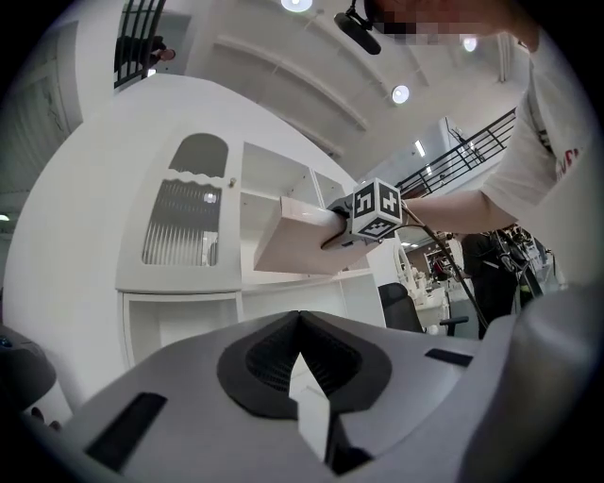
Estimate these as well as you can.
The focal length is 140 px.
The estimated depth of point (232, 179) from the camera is 0.389m.
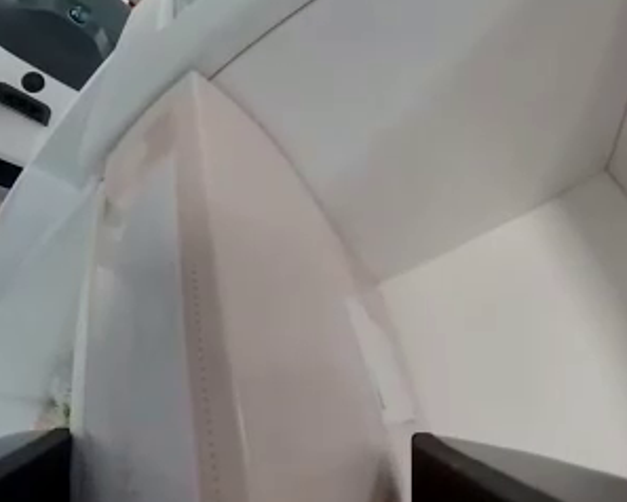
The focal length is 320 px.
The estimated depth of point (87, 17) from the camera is 0.525m.
